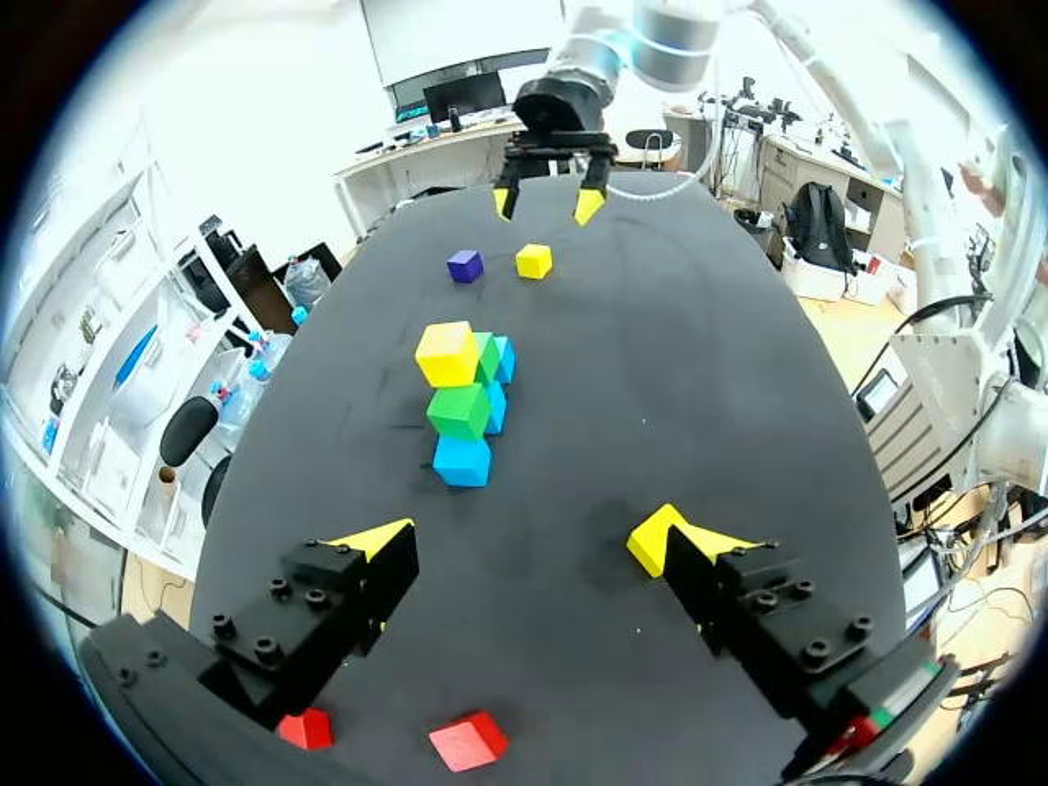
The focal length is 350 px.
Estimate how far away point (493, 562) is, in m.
0.209
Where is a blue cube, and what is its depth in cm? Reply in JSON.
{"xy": [460, 462], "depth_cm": 22.3}
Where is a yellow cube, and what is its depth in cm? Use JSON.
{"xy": [449, 352], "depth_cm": 20.3}
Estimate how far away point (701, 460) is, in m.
0.231
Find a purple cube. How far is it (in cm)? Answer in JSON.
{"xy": [467, 266], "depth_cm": 38.9}
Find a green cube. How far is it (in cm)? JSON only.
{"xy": [460, 410], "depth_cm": 21.4}
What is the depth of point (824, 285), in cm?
128.2
